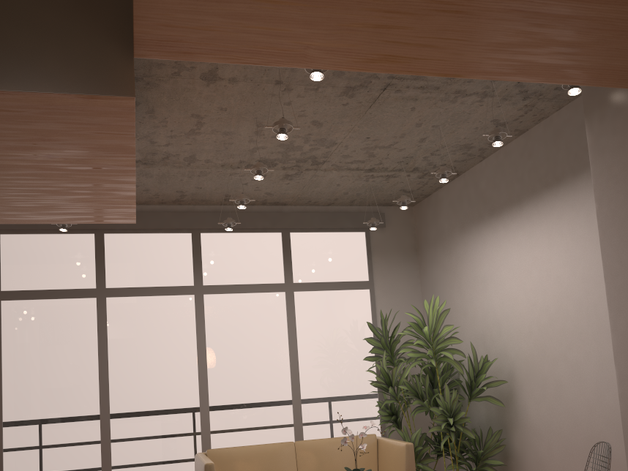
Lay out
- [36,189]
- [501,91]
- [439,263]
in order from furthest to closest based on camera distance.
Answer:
[439,263], [501,91], [36,189]

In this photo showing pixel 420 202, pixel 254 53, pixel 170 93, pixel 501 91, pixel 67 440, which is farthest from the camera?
pixel 420 202

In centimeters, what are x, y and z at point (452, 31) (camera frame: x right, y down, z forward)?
(58, -84, 279)

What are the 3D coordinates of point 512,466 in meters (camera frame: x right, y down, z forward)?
(1.84, 2.13, 5.81)

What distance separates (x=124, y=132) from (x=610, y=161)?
8.67 ft

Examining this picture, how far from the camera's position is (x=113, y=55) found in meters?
2.79

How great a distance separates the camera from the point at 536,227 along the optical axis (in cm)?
557

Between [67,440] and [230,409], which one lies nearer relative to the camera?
[67,440]

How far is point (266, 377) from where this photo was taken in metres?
7.02

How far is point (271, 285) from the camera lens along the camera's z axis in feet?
23.8

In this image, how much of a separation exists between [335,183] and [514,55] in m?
3.88

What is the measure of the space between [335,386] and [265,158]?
280 cm

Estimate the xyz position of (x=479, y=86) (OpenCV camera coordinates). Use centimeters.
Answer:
(118, -106, 478)

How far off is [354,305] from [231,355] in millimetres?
1547

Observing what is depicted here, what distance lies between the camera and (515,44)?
2936mm

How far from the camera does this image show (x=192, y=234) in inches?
282

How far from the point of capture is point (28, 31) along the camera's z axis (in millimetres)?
2717

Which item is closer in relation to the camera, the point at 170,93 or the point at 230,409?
the point at 170,93

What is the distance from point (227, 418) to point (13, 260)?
276cm

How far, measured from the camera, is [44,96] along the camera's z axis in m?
2.70

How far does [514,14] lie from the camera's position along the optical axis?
2701mm

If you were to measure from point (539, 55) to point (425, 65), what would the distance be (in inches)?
20.2

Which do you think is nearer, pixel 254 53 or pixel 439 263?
pixel 254 53
